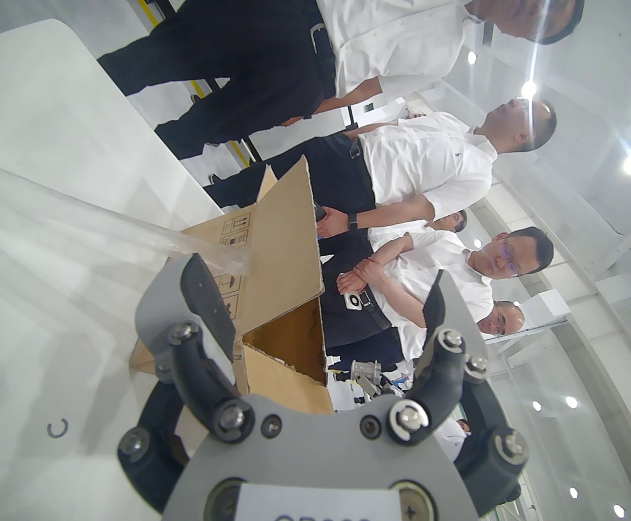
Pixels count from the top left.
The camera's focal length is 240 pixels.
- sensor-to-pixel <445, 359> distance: 0.07 meters
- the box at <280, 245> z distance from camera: 0.28 meters
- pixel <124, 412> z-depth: 0.26 meters
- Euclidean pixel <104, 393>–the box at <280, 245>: 0.26 meters
